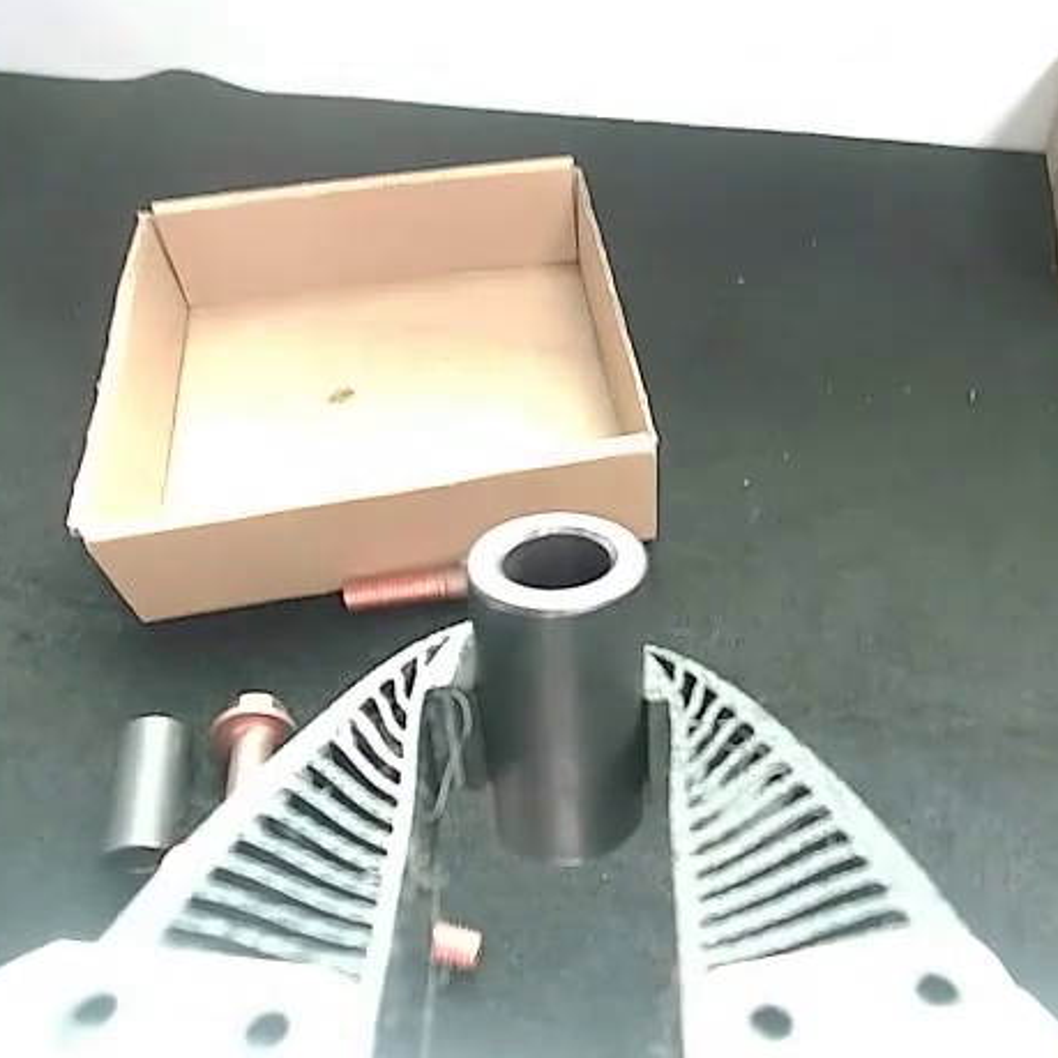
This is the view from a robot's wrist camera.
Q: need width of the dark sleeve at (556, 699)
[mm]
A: 19 millimeters, roughly.
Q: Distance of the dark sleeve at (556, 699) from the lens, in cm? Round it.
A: Looks like 11 centimeters.
